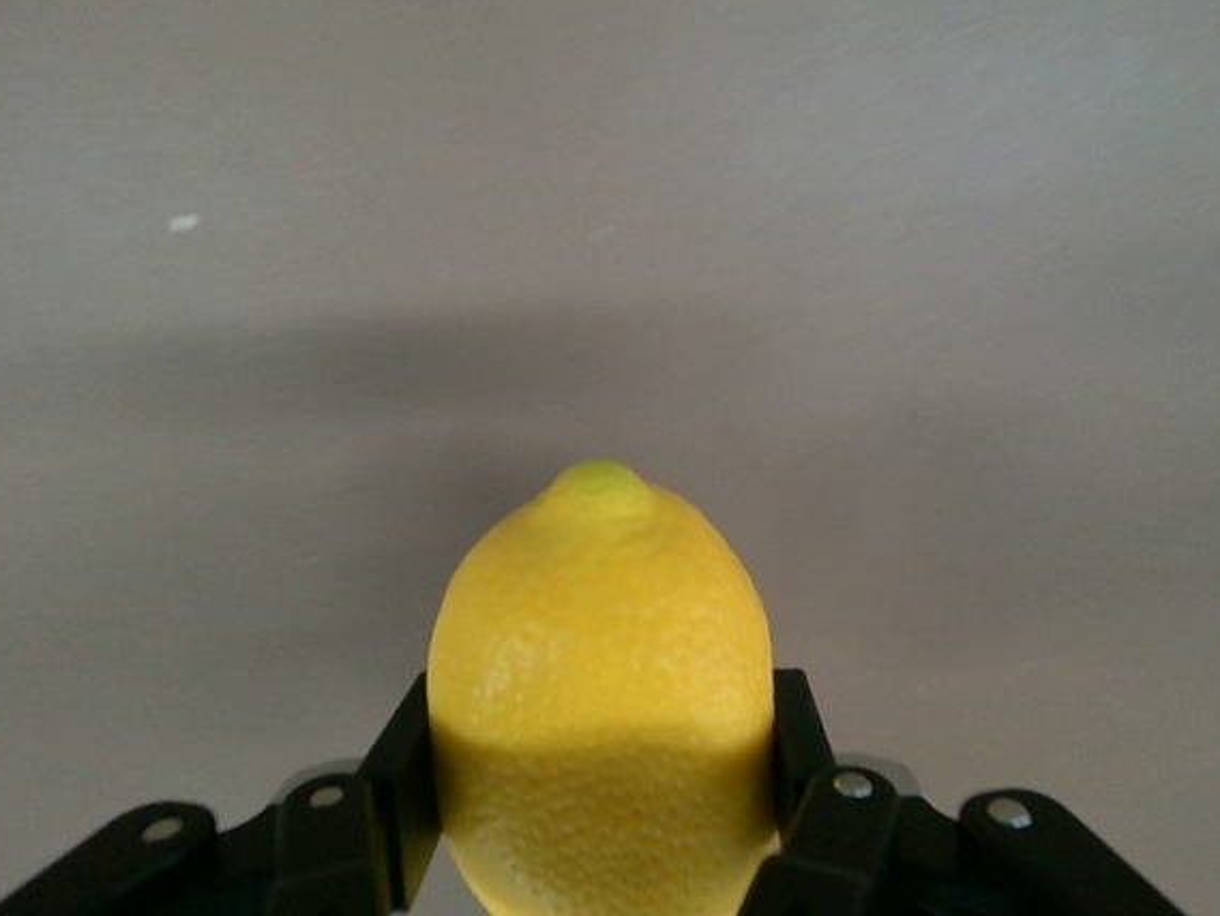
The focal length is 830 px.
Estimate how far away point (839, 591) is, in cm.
28.0
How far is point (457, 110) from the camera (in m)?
0.25
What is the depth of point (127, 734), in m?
0.30
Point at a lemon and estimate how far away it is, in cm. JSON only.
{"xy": [601, 700], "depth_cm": 11.7}
